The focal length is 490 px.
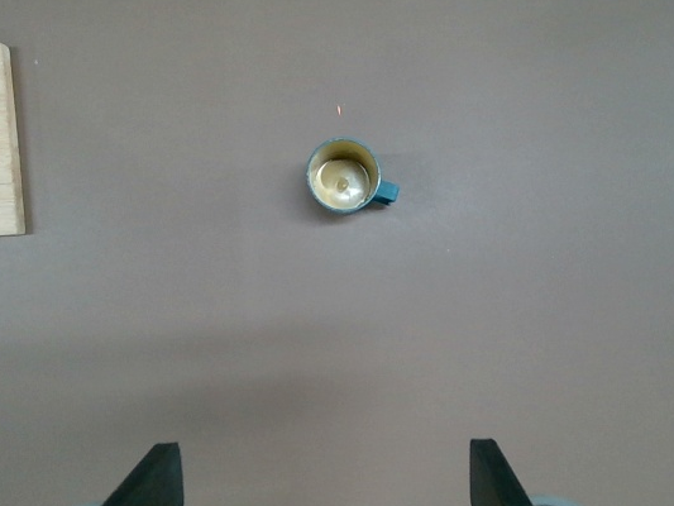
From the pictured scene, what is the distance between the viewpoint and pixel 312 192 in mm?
594

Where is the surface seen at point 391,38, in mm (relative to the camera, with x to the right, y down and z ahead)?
(71, -277, 639)

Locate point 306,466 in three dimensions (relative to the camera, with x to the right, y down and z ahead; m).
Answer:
(-0.040, 0.282, 0.637)

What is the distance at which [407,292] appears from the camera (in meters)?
0.636

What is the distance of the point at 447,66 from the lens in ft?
2.090

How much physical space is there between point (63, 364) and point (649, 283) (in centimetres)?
77.9

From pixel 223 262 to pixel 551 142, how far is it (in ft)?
1.500

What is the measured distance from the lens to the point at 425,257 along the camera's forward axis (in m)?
0.636

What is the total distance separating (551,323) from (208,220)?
1.545 ft

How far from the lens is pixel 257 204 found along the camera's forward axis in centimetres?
64.1

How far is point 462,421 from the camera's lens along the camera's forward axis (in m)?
0.634

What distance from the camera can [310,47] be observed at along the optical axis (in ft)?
2.102

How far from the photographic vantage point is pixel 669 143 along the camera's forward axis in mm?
631

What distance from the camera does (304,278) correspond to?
25.15 inches

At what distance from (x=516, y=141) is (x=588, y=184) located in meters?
0.112

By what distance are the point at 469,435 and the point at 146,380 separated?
432 millimetres

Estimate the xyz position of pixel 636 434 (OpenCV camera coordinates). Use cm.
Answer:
(40.5, 24.5, 63.0)

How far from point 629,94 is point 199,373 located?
0.674 metres
